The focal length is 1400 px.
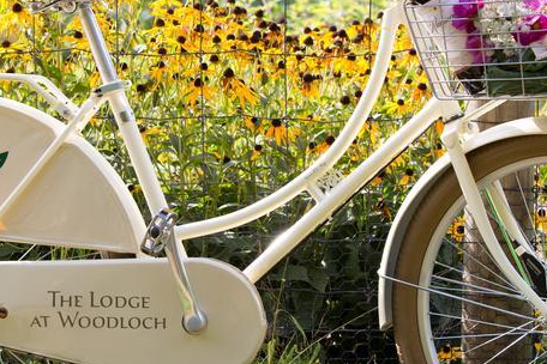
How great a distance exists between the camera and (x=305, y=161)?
385 cm

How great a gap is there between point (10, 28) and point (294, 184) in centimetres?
129

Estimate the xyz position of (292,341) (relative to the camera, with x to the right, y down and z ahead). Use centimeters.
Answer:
(5, 42, 374)

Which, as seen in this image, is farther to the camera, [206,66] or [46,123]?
[206,66]

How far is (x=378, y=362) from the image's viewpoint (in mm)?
3882

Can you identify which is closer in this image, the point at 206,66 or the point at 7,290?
the point at 7,290

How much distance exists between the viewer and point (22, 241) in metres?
3.26

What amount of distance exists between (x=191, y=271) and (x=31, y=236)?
39cm

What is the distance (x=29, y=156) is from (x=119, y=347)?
0.49 m

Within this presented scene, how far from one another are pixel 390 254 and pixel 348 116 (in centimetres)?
85

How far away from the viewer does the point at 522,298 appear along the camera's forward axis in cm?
337

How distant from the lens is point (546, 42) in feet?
9.11

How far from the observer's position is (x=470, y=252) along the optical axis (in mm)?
3551

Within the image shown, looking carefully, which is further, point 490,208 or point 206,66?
point 206,66

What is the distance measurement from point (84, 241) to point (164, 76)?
830mm

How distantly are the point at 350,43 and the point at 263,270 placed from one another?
1.05m

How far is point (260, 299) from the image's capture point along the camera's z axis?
3496mm

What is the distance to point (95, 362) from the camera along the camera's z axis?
325 centimetres

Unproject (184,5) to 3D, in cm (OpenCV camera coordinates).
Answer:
(-26, -51, 402)

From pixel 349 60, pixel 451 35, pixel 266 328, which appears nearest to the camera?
pixel 451 35

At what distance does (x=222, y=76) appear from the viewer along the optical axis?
3.86 meters

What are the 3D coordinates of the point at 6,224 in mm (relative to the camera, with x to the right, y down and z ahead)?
(-618, 99, 3238)

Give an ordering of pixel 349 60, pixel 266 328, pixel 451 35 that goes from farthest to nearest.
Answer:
pixel 349 60
pixel 266 328
pixel 451 35
